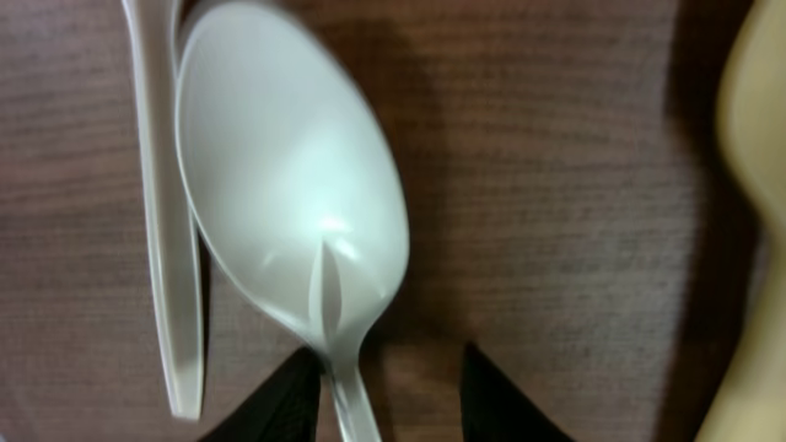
Measured from the fingertips, the yellow spoon @ 746,416 is 8.4 cm away.
The white spoon @ 290,176 lies roughly 5.1 cm from the fingertips.
